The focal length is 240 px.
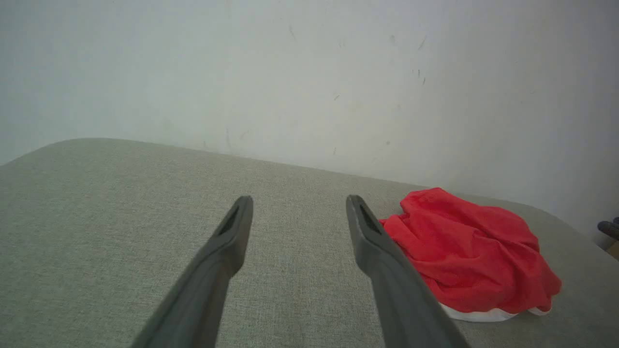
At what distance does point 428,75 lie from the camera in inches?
20.41

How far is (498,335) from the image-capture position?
216 mm

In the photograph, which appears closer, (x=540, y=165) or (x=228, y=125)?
(x=228, y=125)

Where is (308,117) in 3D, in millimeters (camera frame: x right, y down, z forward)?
(0, -118, 561)

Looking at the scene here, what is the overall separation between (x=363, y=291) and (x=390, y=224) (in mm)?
82

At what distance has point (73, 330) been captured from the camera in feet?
0.531

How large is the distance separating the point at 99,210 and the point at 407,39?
1.910 ft

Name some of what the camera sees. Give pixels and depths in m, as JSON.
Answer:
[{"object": "garment", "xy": [471, 255], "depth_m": 0.225}]

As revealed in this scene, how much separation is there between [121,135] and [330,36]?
54.3 cm

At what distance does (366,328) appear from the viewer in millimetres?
202

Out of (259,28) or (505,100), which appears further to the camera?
(505,100)

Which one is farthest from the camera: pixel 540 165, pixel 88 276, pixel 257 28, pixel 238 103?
pixel 540 165

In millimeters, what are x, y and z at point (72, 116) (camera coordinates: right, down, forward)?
(-563, -123, 544)

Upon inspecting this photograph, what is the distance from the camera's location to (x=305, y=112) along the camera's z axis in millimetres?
556

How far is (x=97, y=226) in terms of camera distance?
0.786 ft

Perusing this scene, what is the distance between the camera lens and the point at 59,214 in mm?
244

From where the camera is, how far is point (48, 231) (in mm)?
225

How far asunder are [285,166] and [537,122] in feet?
2.108
